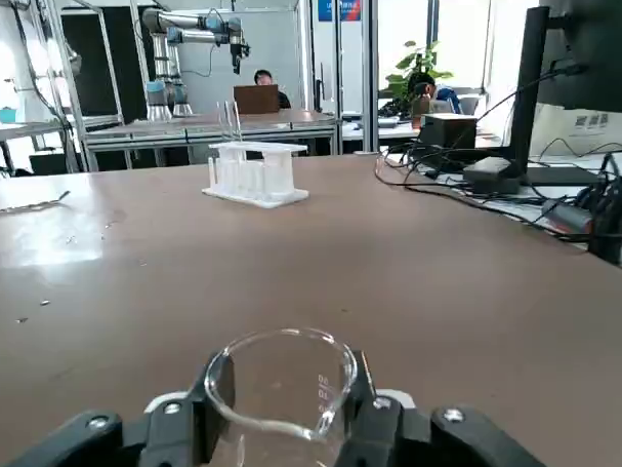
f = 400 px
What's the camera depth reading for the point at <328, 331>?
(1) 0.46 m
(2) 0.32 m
2
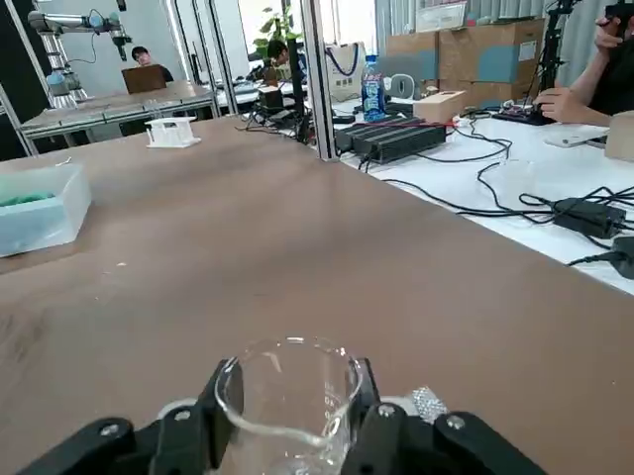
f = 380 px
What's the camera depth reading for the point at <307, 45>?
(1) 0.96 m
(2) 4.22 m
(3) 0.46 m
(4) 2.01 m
1
